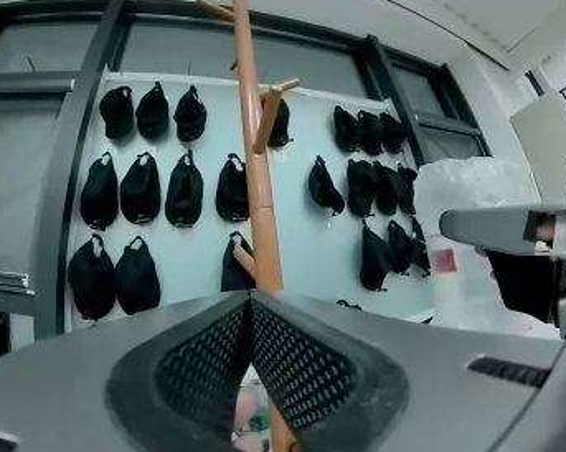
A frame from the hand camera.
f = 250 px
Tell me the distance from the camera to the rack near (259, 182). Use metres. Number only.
0.325

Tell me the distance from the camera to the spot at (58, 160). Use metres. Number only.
0.609

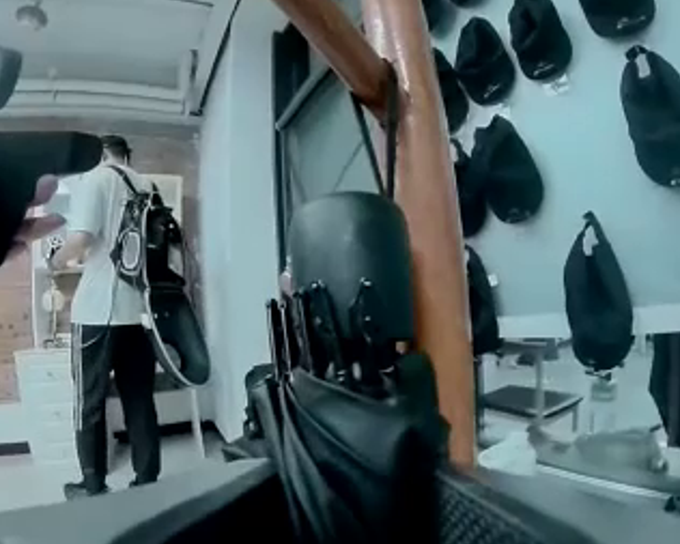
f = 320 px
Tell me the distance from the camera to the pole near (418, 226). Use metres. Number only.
0.130

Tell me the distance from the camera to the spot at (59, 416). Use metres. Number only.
1.374

